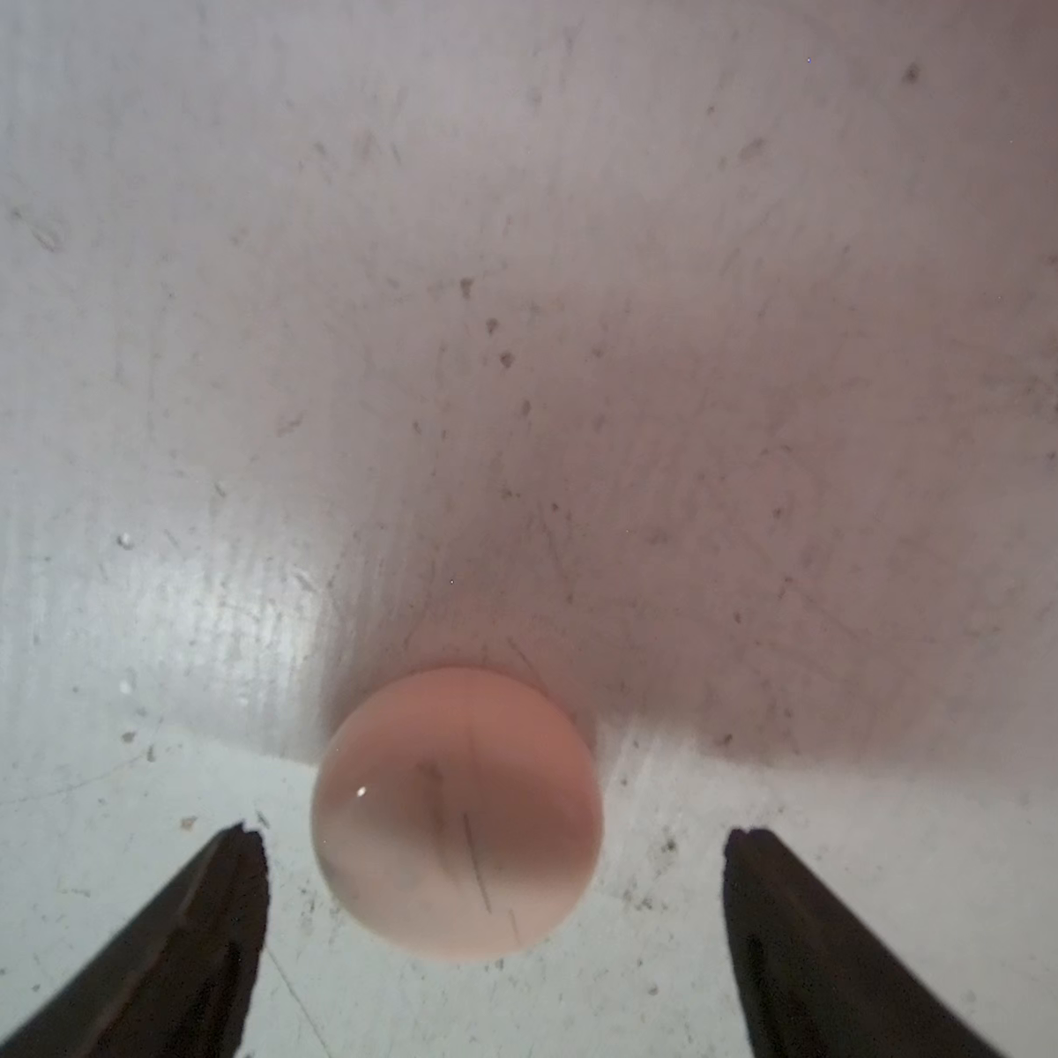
From where the picture was taken, the pale pink earphone case is about 92 mm away.
To fit around the pale pink earphone case, the fingers should spread 48 mm.
The image puts the white table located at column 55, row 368 at a depth of 91 mm.
